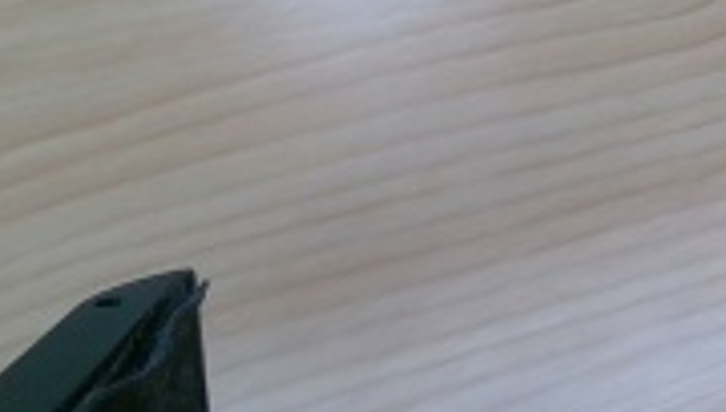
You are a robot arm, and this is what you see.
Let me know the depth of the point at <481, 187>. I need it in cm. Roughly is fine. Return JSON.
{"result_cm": 16}
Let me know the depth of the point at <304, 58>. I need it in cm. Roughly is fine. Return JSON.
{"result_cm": 18}
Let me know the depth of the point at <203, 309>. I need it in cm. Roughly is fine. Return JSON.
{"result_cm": 15}
